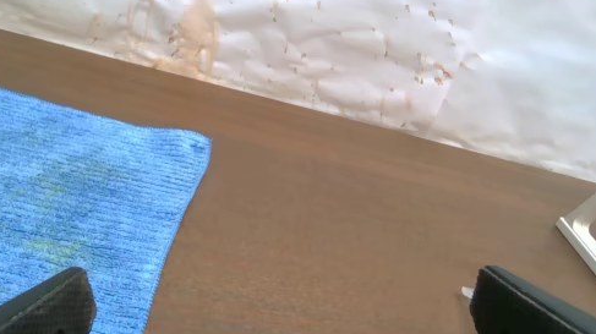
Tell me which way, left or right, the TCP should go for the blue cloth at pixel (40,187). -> I'd say left.
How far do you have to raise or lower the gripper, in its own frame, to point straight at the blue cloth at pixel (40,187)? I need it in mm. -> Shift 103mm down.
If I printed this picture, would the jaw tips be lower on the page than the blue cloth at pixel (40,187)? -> Yes.
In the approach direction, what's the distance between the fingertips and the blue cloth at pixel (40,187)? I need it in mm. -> 194mm forward.
